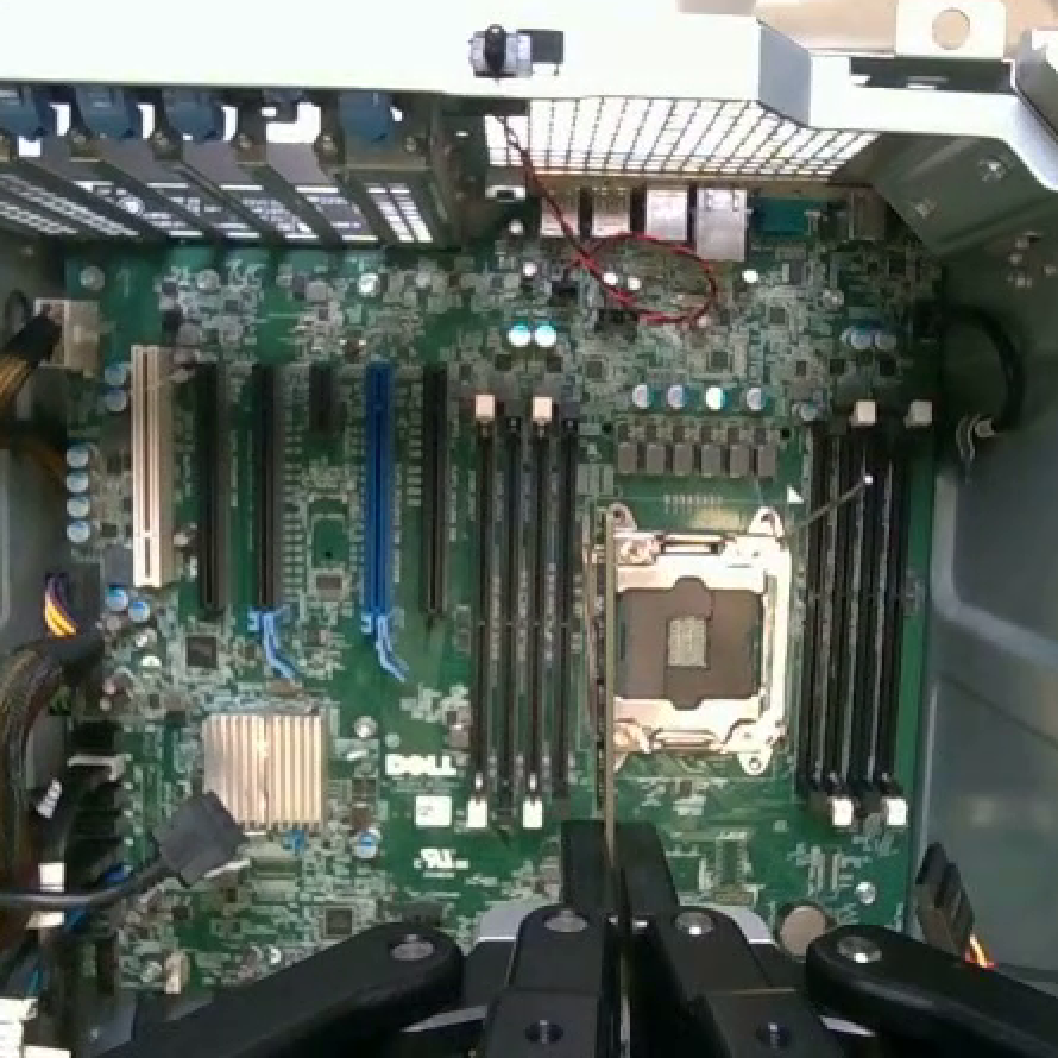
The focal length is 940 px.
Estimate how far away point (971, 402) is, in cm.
33.0
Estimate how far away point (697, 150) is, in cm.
28.2
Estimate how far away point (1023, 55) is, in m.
0.206
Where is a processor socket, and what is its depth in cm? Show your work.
Location: (702, 600)
Edges: (696, 753), (703, 534)
Apparent size = sqrt((703 - 696)^2 + (753 - 534)^2) = 219 px
Physical size ≈ 8.4 cm
Depth = focal length * physical size / apparent size = 940 * 8.4 / 219 = 36.1 cm
